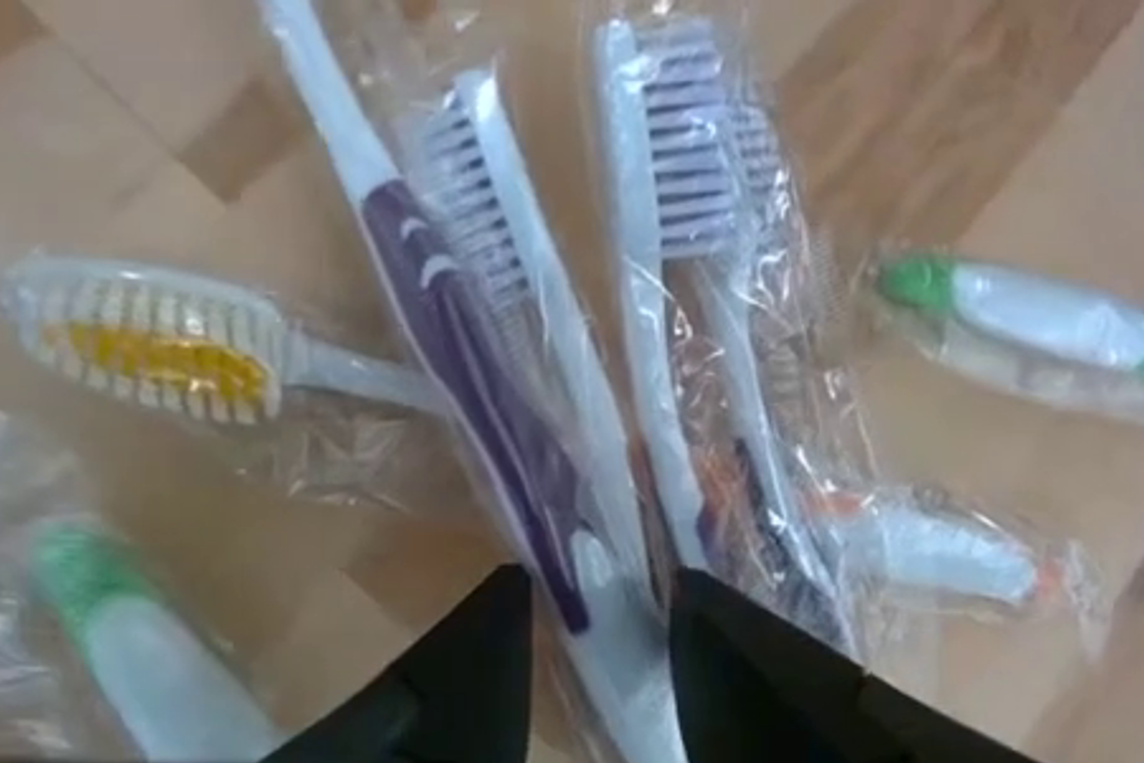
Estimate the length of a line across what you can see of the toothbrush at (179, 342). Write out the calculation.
Real span: about 5.5 cm
Endpoints: (4, 301), (443, 405)
Apparent span = sqrt((443 - 4)^2 + (405 - 301)^2) = 451 px
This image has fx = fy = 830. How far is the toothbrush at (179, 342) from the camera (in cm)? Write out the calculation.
Distance from the camera = focal length * real span / apparent span = 830 * 5.5 / 451 = 10.1 cm
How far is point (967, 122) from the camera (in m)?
0.151
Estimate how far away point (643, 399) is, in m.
0.124
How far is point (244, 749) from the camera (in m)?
0.103
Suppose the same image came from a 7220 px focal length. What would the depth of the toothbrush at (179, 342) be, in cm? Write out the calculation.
Distance from the camera = focal length * real span / apparent span = 7220 * 5.5 / 451 = 88.0 cm
